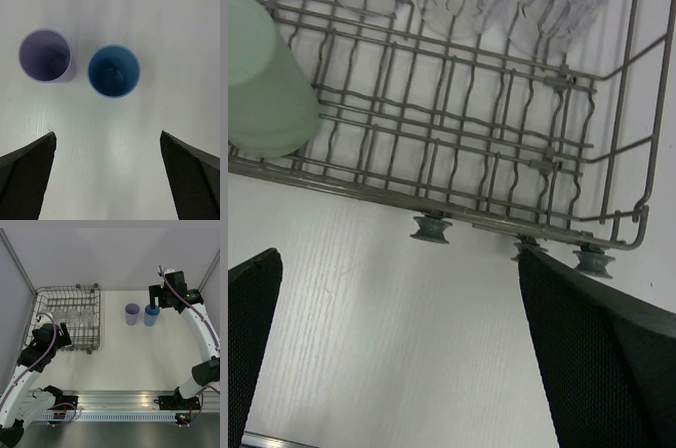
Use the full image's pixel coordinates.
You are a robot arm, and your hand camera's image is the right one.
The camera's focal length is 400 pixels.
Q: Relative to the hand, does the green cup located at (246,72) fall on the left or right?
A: Left.
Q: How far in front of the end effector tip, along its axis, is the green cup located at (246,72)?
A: ~12.8 cm.
